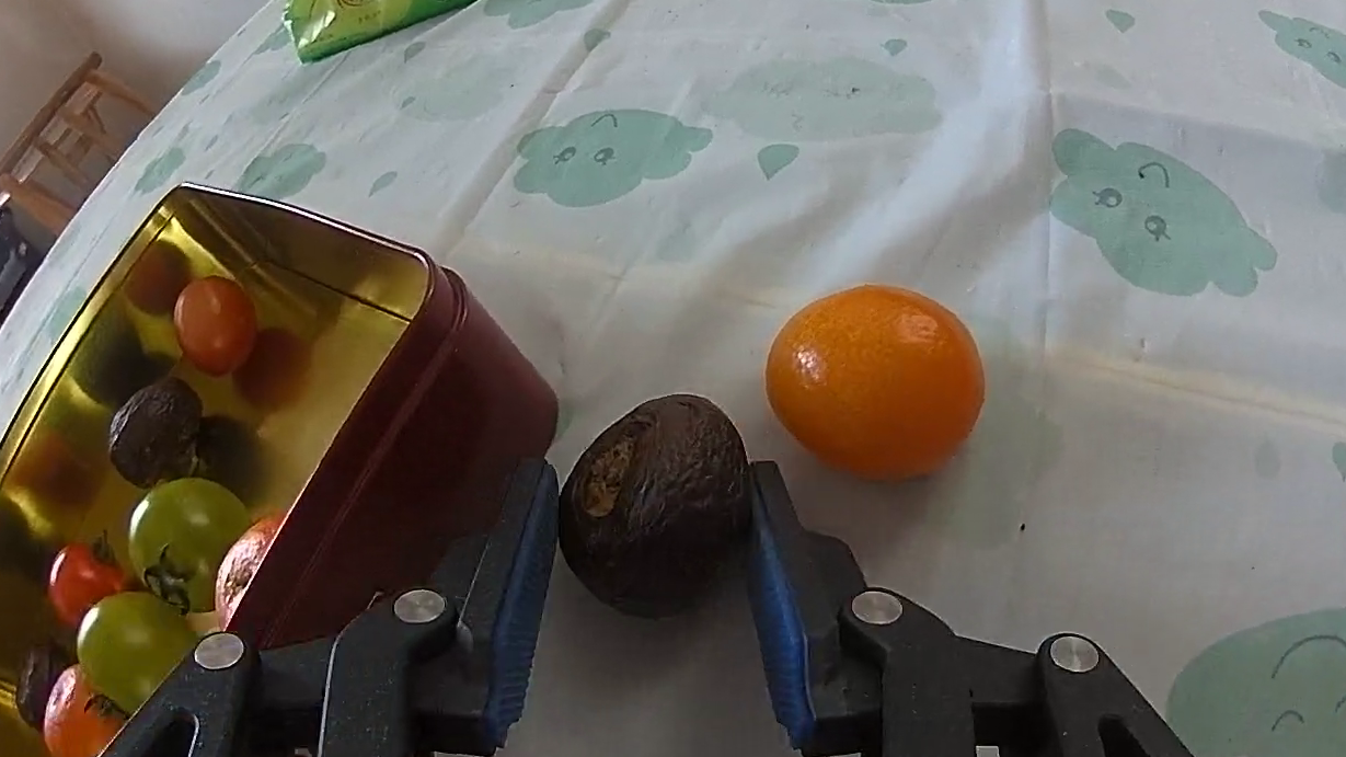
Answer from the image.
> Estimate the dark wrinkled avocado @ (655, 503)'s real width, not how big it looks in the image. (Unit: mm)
The dark wrinkled avocado @ (655, 503): about 36 millimeters.
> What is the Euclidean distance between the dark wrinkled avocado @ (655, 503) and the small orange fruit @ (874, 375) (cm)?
Somewhere around 4.1 centimeters.
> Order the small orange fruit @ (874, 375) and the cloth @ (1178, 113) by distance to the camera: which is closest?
Closer: the small orange fruit
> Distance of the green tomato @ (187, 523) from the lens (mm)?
134 millimeters.
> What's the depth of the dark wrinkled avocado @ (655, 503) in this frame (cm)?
9.8 centimeters from the camera.
